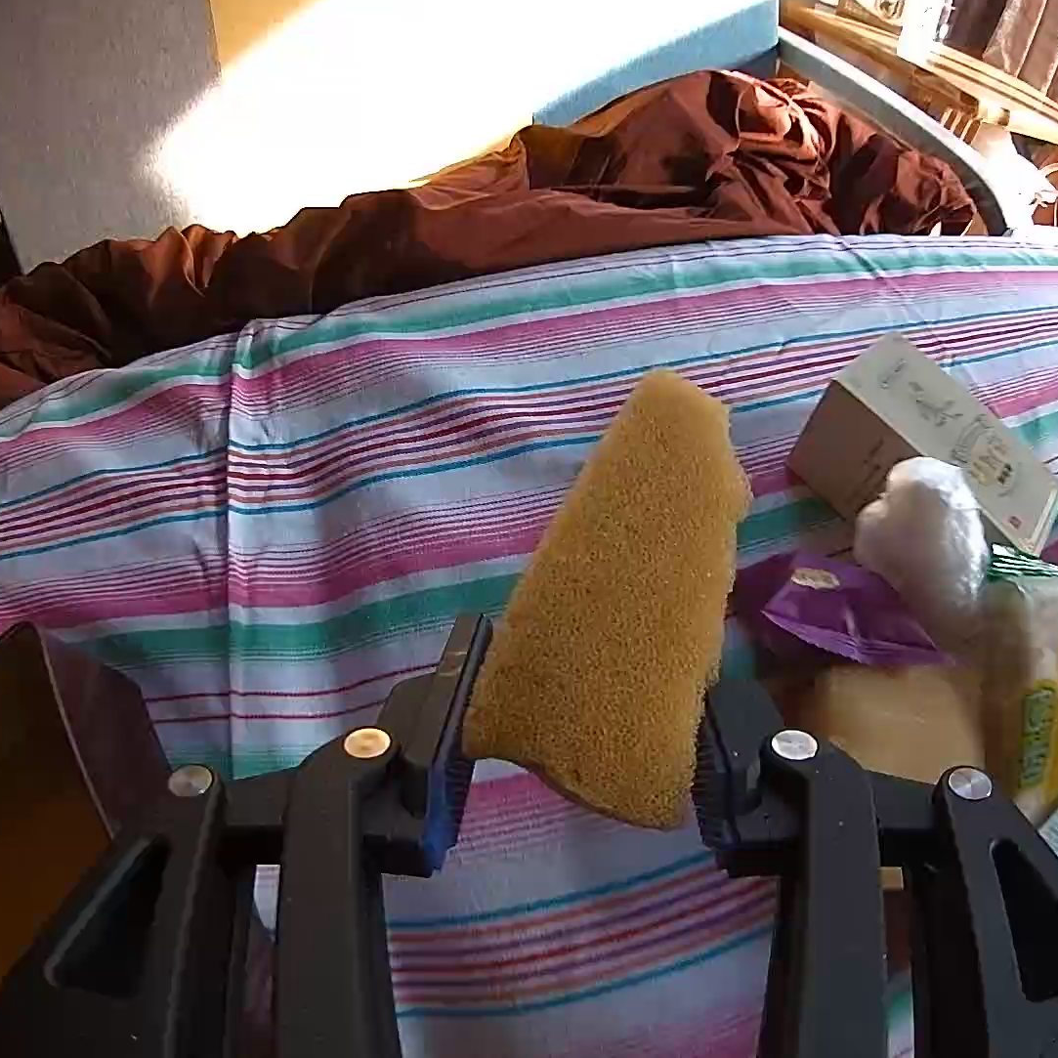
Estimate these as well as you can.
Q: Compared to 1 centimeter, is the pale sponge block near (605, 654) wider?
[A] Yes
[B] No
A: A
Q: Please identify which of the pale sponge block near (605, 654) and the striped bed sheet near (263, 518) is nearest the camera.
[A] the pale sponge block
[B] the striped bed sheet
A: A
